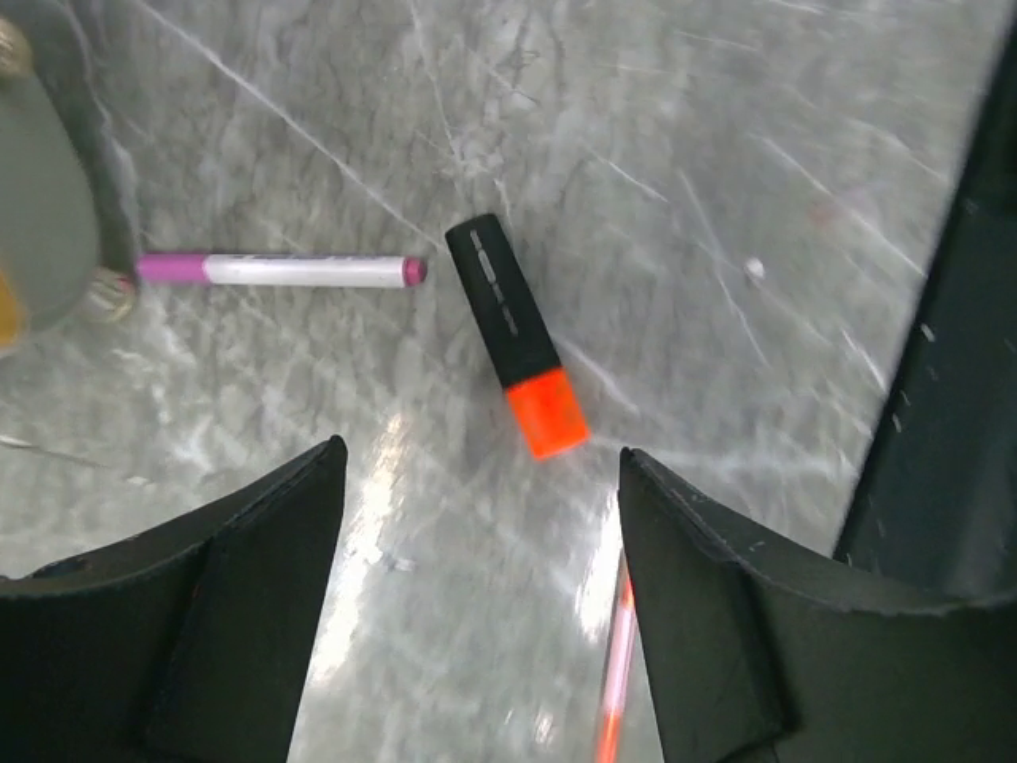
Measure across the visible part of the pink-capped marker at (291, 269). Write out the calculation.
Real size ≈ 12.7 cm
Edges: (137, 266), (426, 273)
Size in the image = sqrt((426 - 137)^2 + (273 - 266)^2) = 289 px
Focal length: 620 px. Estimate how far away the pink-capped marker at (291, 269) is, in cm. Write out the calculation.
Distance = focal length * real size / size in the image = 620 * 12.7 / 289 = 27.2 cm
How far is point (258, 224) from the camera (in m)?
0.276
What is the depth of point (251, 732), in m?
0.097
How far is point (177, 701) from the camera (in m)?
0.075
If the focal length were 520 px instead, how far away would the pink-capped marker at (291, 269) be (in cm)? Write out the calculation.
Distance = focal length * real size / size in the image = 520 * 12.7 / 289 = 22.9 cm
